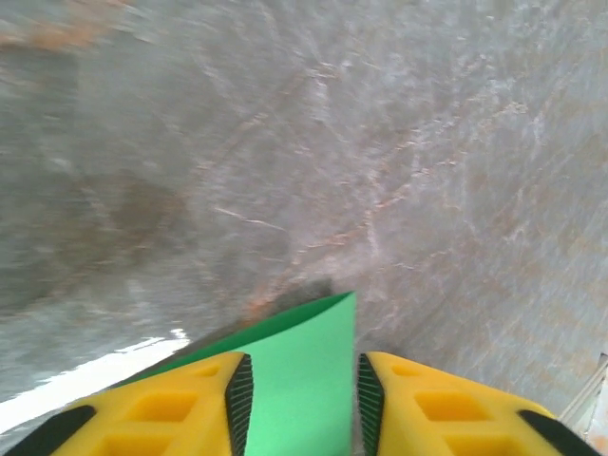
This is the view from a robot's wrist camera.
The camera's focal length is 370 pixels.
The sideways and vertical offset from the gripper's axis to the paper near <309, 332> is 0.2 centimetres right and 3.3 centimetres down.
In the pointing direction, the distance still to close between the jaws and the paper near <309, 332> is 5.0 centimetres.
